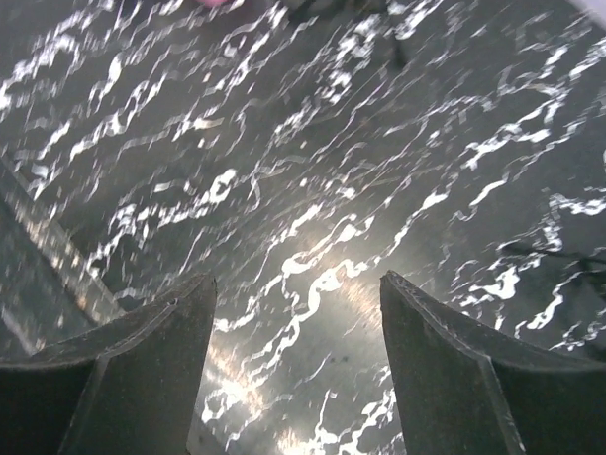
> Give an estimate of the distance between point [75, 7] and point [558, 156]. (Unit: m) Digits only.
0.662
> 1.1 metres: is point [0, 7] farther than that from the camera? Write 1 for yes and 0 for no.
0
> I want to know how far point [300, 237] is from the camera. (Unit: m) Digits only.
0.454
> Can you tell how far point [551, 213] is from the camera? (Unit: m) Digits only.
0.459
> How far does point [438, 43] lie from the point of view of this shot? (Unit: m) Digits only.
0.509
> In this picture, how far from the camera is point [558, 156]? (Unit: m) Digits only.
0.475
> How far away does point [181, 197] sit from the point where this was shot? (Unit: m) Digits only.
0.465
